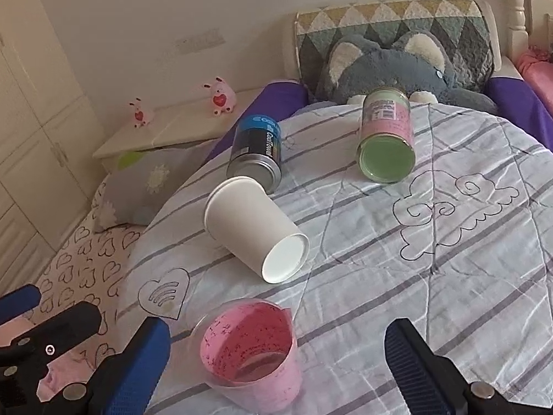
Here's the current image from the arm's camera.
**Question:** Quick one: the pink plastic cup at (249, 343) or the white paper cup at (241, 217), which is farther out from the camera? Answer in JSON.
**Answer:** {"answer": "white paper cup"}

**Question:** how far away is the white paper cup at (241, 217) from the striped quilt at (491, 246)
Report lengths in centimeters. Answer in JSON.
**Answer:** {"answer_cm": 22.8}

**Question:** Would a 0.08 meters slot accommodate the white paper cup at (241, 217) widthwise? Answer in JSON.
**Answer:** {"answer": true}

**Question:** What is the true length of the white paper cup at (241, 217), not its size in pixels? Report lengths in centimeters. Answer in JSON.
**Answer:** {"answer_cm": 10.8}

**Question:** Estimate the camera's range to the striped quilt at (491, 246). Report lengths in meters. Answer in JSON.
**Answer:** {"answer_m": 0.259}

